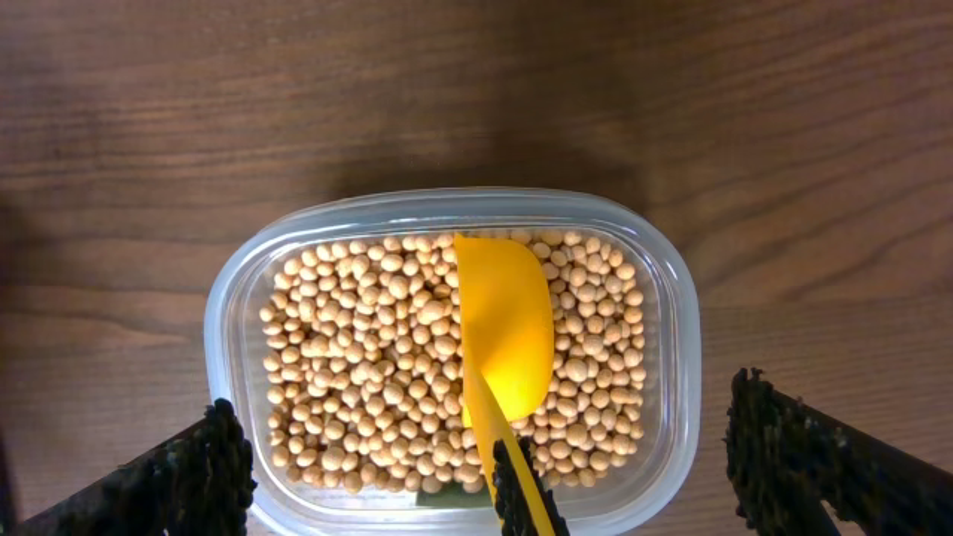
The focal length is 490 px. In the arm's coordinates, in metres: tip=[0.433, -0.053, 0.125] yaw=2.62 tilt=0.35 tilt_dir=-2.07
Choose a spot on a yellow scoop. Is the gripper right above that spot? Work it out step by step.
Yellow scoop: at (504, 289)
Spot straight below the gripper: (473, 373)
Error right in the picture ≈ 0.009 m
Error up in the picture ≈ 0.024 m
Picture right, in the arm's axes = (cos(yaw), sin(yaw)) = (cos(2.62), sin(2.62)) = (-0.867, 0.498)
Picture up, in the arm's axes = (-sin(yaw), cos(yaw)) = (-0.498, -0.867)
Move = error right · picture right + error up · picture up = 0.009 · (-0.867, 0.498) + 0.024 · (-0.498, -0.867) = (-0.020, -0.016) m
New position = tip + move = (0.433, -0.053) + (-0.020, -0.016) = (0.413, -0.069) m
Length of the move = √((-0.020)² + (-0.016)²) = 0.026 m
Lined up (within 0.02 m)? 0.026 ≥ 0.02, so no
